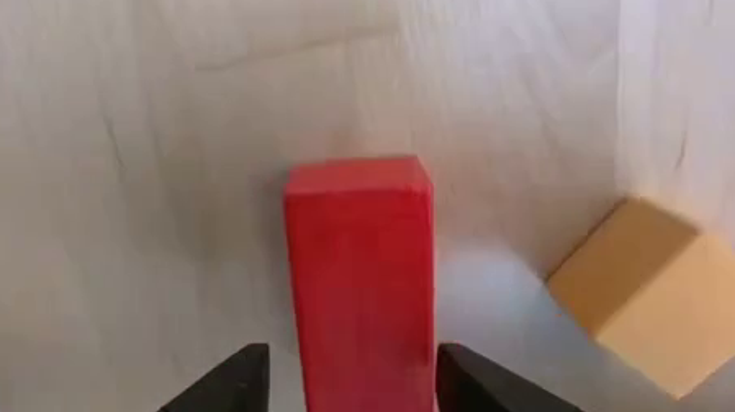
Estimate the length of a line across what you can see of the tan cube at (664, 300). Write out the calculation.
True size ≈ 2.9 cm
Edge pixels: (618, 356), (718, 237)
Size in pixels = √((718 − 618)² + (356 − 237)²) = 155 px
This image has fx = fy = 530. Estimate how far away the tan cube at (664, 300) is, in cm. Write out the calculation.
Depth = focal length × true size / size in pixels = 530 × 2.9 / 155 = 9.9 cm
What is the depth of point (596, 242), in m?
0.124
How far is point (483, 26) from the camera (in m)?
0.114
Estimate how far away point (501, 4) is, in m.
0.112
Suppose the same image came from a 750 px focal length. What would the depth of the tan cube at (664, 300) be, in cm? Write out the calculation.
Depth = focal length × true size / size in pixels = 750 × 2.9 / 155 = 14.0 cm
